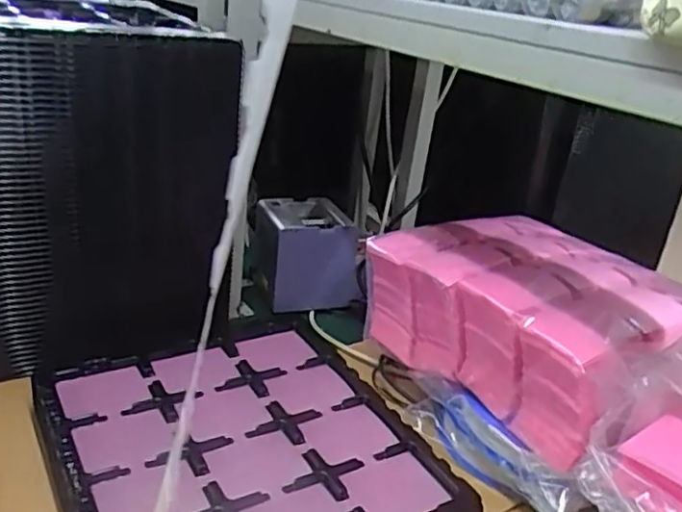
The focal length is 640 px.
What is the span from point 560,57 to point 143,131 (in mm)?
617

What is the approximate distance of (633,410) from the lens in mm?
561

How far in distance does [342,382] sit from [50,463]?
12.43 inches

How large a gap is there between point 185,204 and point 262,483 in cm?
56.5

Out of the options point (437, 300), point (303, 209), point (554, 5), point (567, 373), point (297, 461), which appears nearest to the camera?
point (554, 5)

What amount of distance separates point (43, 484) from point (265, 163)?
0.84 m

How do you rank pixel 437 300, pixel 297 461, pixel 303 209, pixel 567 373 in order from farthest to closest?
pixel 303 209 > pixel 437 300 > pixel 297 461 > pixel 567 373

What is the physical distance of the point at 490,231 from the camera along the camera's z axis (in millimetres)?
783

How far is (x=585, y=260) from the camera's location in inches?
29.26

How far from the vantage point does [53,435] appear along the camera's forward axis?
2.032 feet

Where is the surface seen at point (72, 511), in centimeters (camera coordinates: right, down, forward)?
(-22.7, 21.6, 53.4)

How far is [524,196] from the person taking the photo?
41.01 inches

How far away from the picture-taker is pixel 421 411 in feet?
2.46

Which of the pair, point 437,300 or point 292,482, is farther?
point 437,300

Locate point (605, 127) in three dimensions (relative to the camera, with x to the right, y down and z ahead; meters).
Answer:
(0.382, -0.186, 0.953)

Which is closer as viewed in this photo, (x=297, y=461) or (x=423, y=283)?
(x=297, y=461)

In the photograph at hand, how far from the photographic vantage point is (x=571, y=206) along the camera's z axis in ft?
3.48

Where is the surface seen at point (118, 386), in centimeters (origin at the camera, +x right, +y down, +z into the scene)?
(-24.4, 14.3, 69.5)

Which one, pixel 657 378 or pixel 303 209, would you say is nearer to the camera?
pixel 657 378

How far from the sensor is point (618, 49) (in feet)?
1.38

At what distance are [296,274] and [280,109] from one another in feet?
1.03

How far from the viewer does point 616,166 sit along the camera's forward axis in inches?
40.27

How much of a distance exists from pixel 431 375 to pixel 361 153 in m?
0.53
